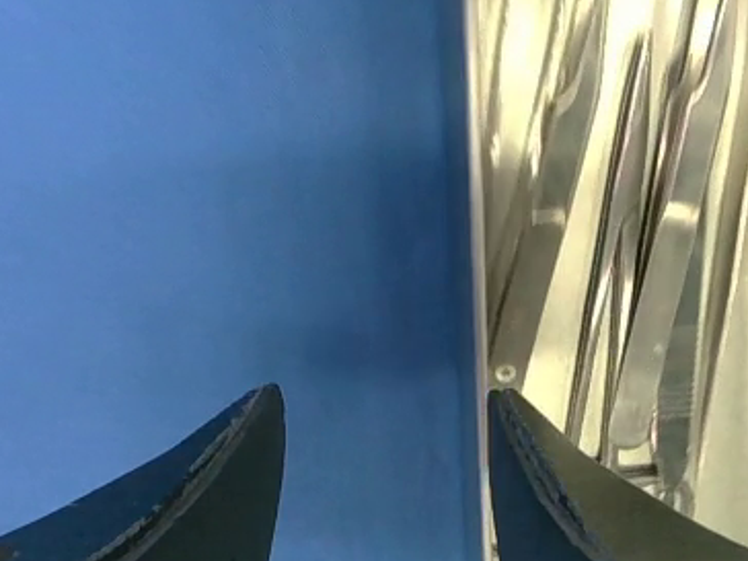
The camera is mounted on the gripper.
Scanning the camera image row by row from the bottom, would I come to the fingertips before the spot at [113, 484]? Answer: no
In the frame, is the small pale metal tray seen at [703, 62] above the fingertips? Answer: yes
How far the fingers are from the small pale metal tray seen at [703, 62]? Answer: 9.8 centimeters
